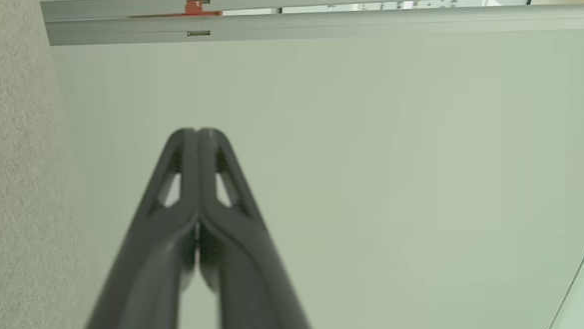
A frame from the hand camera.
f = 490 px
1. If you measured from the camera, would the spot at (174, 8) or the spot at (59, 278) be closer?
the spot at (59, 278)
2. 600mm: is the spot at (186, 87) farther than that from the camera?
yes
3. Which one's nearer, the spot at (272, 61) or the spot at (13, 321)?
the spot at (13, 321)
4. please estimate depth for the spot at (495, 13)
approximately 769mm
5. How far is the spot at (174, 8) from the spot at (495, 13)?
approximately 471mm
